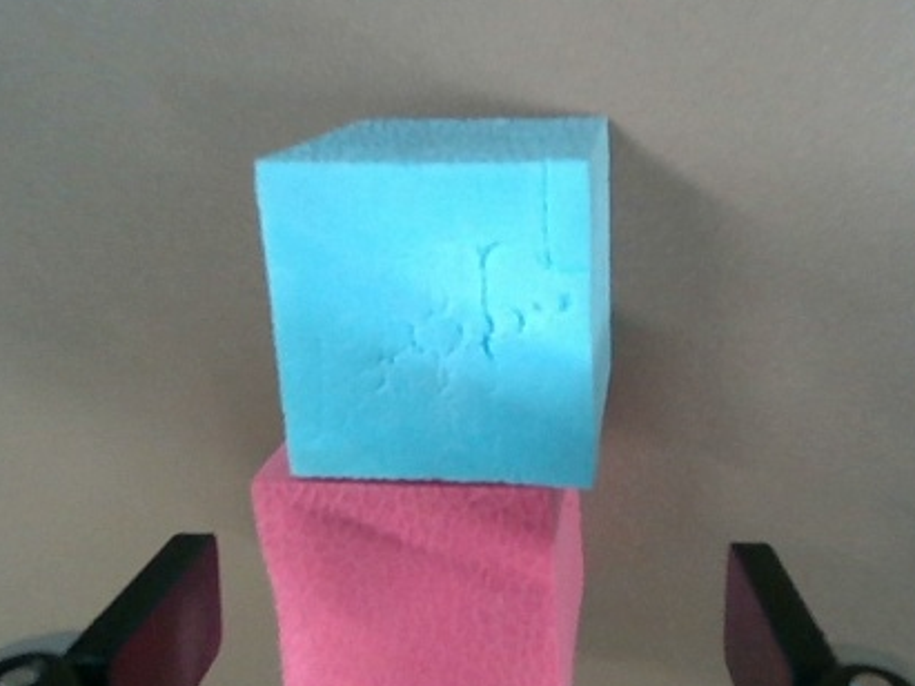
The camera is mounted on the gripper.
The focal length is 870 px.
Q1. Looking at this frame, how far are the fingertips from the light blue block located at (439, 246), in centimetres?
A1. approx. 6.7 centimetres

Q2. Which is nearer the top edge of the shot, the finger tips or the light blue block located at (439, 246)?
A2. the light blue block located at (439, 246)

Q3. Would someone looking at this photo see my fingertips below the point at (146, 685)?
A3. no

